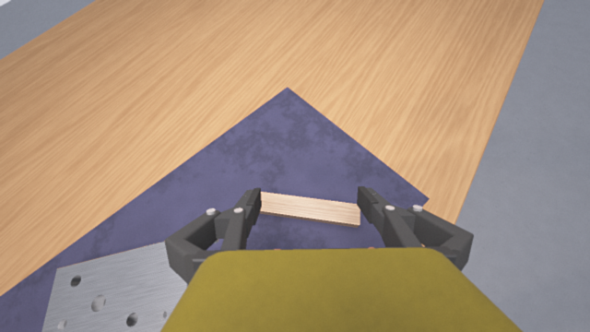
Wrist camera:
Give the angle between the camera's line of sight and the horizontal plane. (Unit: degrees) 64
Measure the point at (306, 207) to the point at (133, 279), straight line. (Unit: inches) 7.1
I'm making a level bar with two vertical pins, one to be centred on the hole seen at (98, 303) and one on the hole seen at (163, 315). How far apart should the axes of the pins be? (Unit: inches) 2.6
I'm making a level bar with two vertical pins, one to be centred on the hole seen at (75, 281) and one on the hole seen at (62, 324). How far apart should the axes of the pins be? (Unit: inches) 1.4
